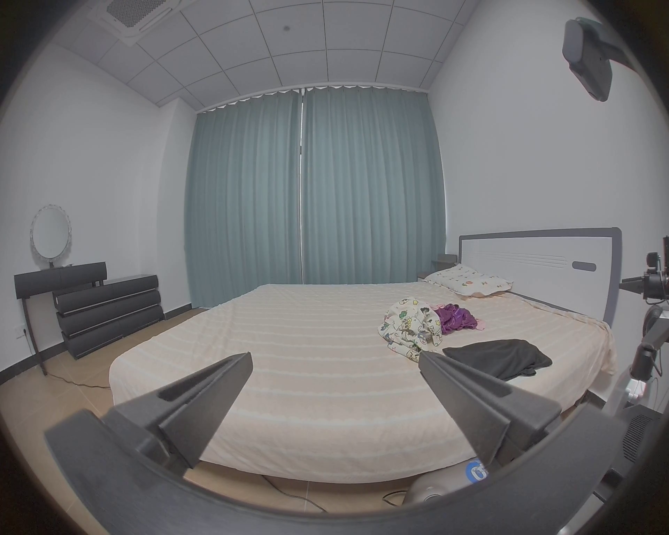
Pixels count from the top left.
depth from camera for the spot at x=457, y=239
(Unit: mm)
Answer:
1680mm
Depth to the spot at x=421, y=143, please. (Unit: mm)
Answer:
1790mm
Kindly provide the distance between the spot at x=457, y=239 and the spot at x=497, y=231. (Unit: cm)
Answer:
57.1cm
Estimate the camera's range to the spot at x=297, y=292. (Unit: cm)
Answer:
136.9cm
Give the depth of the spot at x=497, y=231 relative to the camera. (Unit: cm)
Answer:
111.0cm
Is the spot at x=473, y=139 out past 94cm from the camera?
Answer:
Yep
